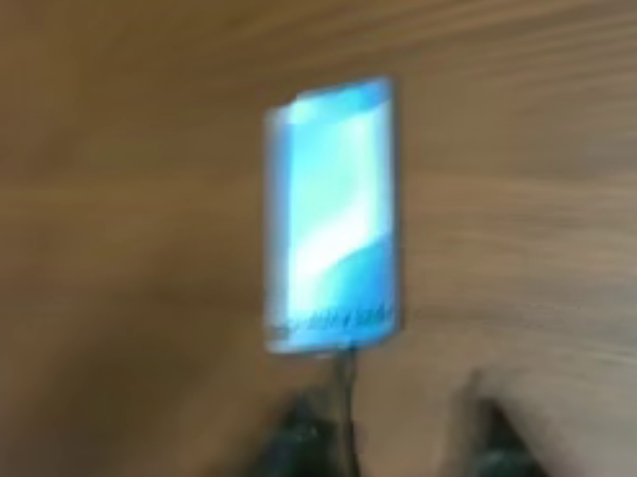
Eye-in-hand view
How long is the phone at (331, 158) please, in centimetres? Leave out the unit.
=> 16.1
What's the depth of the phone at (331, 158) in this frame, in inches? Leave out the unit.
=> 20.6
